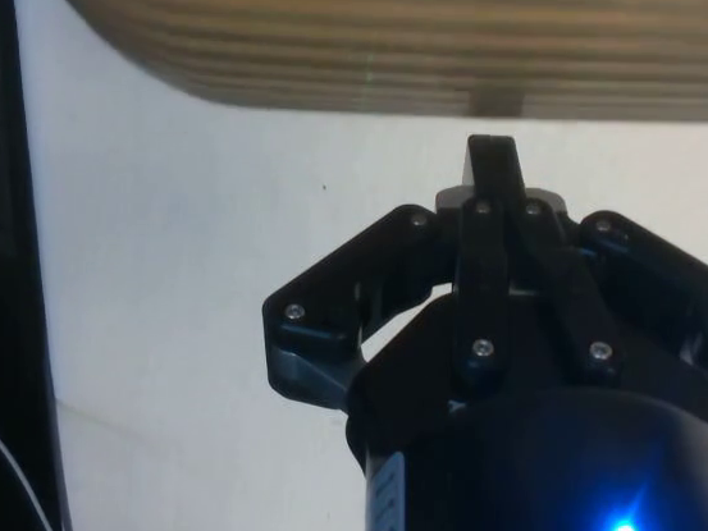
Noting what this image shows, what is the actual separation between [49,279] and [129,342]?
72mm

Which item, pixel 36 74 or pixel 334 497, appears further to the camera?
pixel 334 497

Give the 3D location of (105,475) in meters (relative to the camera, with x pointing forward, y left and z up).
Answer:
(0.673, 0.212, -0.180)

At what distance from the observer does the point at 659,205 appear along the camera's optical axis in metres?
0.48

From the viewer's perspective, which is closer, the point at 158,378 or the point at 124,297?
the point at 124,297

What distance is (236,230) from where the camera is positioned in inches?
20.06

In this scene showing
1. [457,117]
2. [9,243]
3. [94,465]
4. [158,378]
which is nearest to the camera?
[457,117]

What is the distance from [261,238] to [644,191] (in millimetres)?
242

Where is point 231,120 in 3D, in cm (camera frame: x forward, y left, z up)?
(46.2, 7.2, 8.5)

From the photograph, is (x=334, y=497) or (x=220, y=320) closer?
(x=220, y=320)

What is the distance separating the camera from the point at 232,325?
22.05 inches

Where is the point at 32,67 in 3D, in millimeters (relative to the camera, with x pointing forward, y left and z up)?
(452, 181, 112)

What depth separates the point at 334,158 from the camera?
47.3 centimetres

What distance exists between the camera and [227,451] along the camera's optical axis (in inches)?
25.41

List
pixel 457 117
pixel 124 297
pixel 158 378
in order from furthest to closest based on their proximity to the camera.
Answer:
pixel 158 378, pixel 124 297, pixel 457 117

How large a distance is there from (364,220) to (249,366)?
0.16 meters

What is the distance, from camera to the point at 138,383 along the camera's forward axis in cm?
60.1

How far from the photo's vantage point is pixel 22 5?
0.43 meters

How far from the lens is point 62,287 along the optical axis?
54.6cm

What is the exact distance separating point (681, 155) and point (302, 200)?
22.9 centimetres

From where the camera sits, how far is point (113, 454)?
65.5cm

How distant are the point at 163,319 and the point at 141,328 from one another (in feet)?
0.07

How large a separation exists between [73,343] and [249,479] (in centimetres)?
19.2
